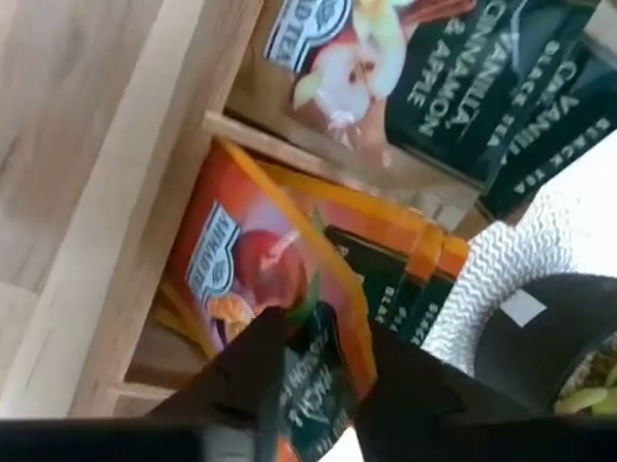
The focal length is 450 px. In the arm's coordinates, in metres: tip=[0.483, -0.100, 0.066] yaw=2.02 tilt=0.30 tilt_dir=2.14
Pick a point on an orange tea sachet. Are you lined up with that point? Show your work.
Orange tea sachet: at (255, 276)
Where the gripper would land: (252, 242)
Error right in the image ≈ -0.015 m
Error up in the image ≈ 0.014 m (measured parallel to the ground, though from here the point appears below the landing spot)
Image right, in the arm's axes = (cos(yaw), sin(yaw)) = (cos(2.02), sin(2.02)) = (-0.434, 0.901)
Image up, in the arm's axes = (-sin(yaw), cos(yaw)) = (-0.901, -0.434)
Move = error right · image right + error up · image up = -0.015 · (-0.434, 0.901) + 0.014 · (-0.901, -0.434) = (-0.006, -0.020) m
New position = tip + move = (0.483, -0.100) + (-0.006, -0.020) = (0.477, -0.120) m
Distance to move = √((-0.006)² + (-0.020)²) = 0.021 m
Lined up (within 0.02 m)? 0.021 ≥ 0.02, so no
